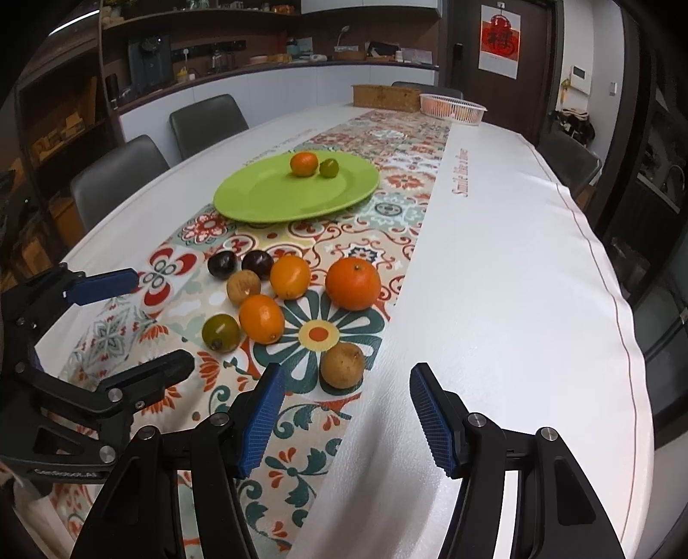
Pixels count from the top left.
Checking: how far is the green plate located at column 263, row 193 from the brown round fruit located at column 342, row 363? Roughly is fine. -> About 27 cm.
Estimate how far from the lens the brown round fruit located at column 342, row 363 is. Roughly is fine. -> About 15 cm.
